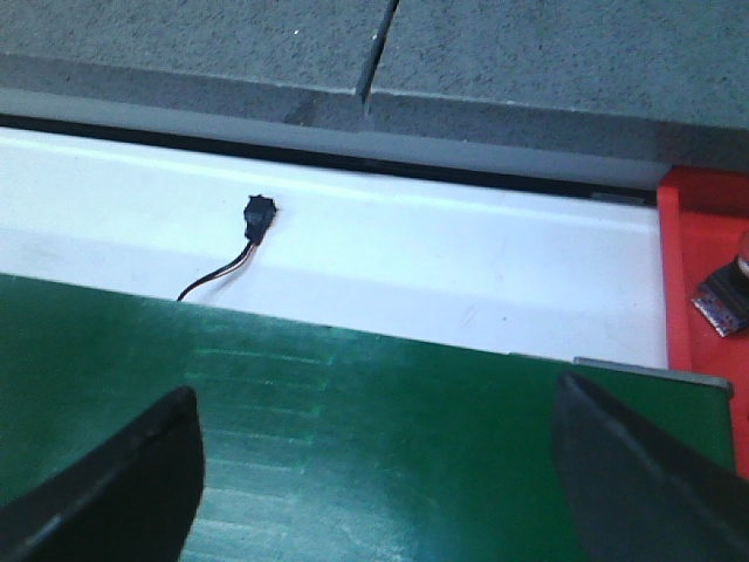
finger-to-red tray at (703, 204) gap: 39.3 centimeters.
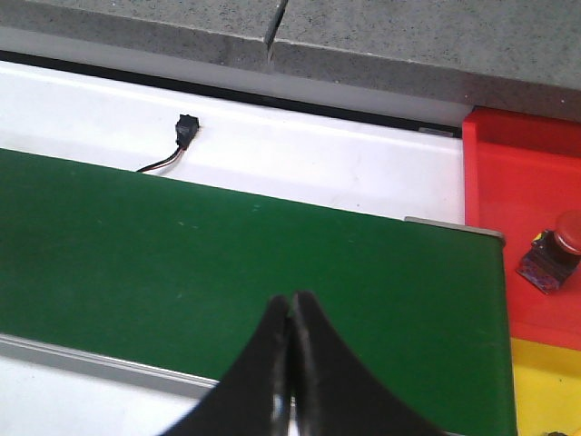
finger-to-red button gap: 31.3 centimeters.
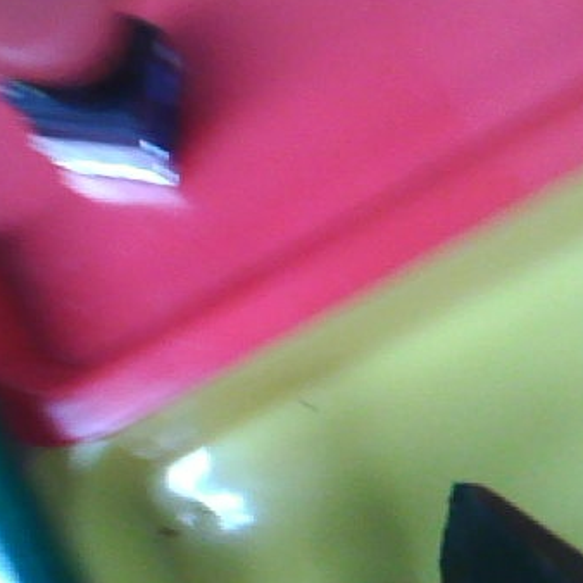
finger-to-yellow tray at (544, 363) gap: 14.9 centimeters.
